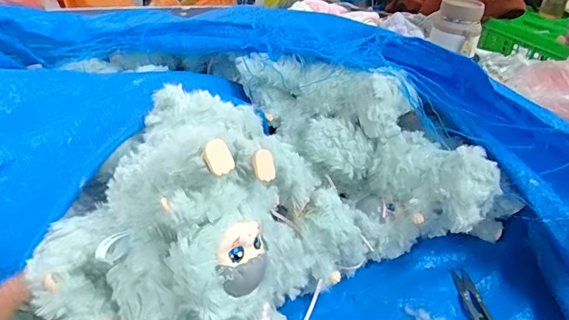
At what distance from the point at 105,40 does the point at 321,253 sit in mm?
441

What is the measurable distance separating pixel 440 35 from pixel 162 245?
27.92 inches

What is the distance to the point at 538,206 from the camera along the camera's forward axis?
1.466 feet

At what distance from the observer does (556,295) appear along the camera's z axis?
432 mm

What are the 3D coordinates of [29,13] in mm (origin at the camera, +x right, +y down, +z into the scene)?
(-364, -211, 613)

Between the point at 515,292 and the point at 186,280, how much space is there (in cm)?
36.2

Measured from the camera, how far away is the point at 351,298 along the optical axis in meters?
0.450

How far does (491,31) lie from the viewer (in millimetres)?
1109

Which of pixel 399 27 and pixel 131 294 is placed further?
pixel 399 27

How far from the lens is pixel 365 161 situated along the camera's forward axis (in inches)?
19.75

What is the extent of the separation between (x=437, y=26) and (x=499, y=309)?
1.884ft

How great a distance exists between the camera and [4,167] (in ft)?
1.378

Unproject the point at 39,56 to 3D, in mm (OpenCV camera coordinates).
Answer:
(-338, -144, 594)

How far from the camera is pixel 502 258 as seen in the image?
502mm

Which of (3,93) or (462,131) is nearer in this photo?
(3,93)

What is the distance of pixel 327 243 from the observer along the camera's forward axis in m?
0.430

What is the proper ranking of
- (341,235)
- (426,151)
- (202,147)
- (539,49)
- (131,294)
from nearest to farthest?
(202,147)
(131,294)
(341,235)
(426,151)
(539,49)

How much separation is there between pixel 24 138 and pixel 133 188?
0.167m

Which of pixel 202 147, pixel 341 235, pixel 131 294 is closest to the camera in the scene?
pixel 202 147

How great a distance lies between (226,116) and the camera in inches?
16.26

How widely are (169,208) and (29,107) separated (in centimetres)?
27.9

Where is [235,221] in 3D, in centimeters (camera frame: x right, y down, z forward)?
(-3.7, 4.7, 32.8)
